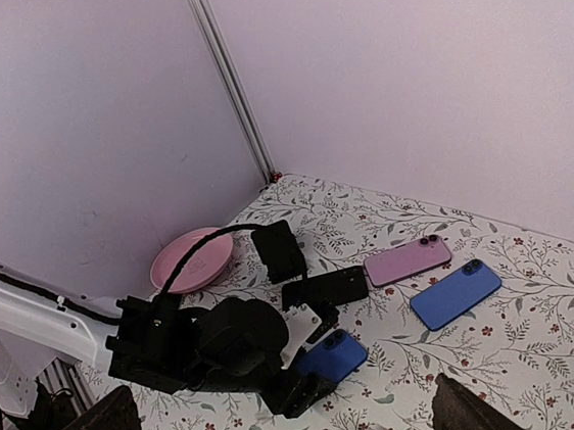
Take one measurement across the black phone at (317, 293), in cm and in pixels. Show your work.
True size ≈ 14.2 cm
Endpoints: (283, 302), (364, 281)
Apparent size = √((364 - 283)² + (302 - 281)²) = 84 px
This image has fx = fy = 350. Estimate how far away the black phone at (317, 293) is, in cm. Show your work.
Distance = focal length × true size / apparent size = 350 × 14.2 / 84 = 59.2 cm
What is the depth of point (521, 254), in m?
0.491
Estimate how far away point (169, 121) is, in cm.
73.2
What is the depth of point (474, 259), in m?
0.511
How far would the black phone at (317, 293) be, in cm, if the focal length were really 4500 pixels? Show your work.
Distance = focal length × true size / apparent size = 4500 × 14.2 / 84 = 760.7 cm
